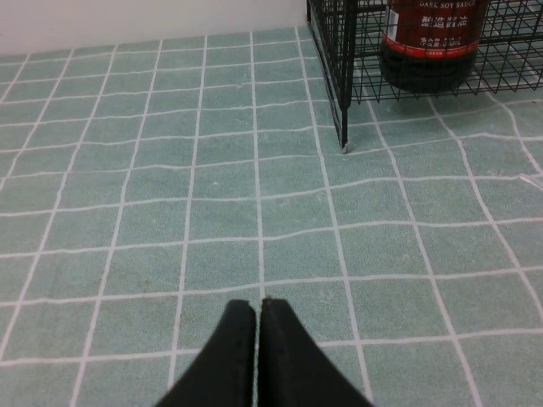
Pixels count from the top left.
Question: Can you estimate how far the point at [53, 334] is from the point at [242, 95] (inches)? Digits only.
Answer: 10.1

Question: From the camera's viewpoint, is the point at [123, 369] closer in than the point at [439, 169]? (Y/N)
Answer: Y

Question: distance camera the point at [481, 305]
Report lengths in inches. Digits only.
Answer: 10.8

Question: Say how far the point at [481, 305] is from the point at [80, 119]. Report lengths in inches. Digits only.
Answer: 13.3

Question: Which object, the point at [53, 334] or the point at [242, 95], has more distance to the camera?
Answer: point at [242, 95]

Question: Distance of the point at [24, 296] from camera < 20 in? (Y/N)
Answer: Y

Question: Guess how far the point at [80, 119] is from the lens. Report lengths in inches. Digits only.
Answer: 16.9

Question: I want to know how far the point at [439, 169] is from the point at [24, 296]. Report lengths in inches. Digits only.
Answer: 10.9

